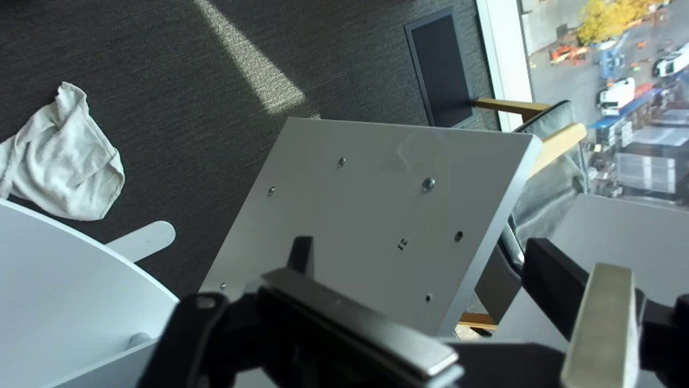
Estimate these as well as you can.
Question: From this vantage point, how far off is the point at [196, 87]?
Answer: 119.1 centimeters, roughly.

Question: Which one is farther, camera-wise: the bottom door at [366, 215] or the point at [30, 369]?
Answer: It would be the point at [30, 369].

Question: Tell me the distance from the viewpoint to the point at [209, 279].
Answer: Maybe 41.7 centimeters.

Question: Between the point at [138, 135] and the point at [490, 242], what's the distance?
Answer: I get 118.7 centimeters.

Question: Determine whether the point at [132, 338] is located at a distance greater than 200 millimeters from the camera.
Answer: yes

